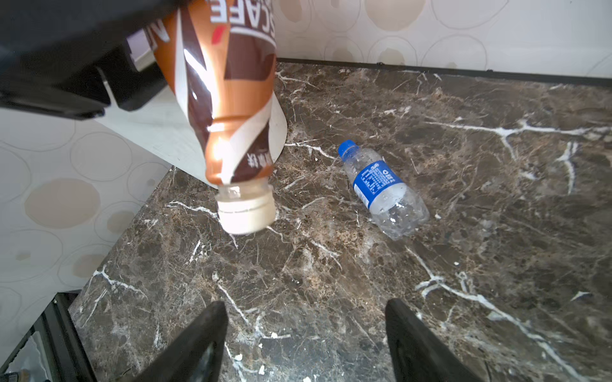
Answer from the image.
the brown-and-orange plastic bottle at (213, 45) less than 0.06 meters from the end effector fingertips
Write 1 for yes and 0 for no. 0
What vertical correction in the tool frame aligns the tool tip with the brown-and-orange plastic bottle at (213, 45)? 0.097 meters up
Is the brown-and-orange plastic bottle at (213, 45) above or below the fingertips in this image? above
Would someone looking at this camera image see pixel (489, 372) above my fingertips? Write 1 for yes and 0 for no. 0
